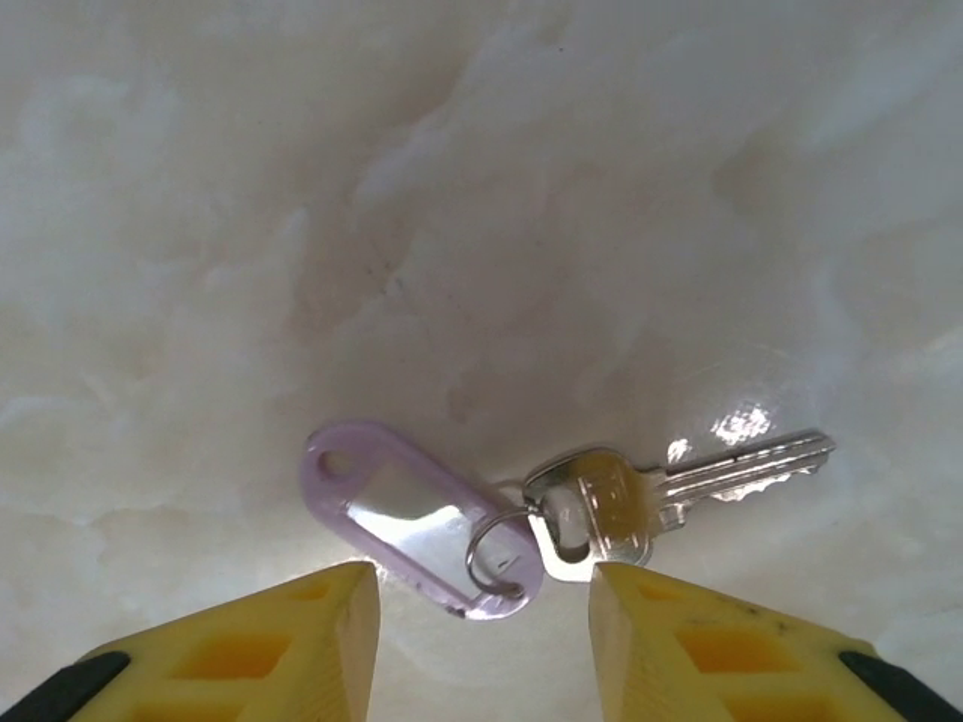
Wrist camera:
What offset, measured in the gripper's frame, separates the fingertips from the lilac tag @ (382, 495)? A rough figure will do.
left by 0.02 m, up by 0.01 m, forward by 0.02 m
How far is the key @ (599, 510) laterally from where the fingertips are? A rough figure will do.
right by 0.02 m
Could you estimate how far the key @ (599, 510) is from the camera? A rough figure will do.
0.11 m
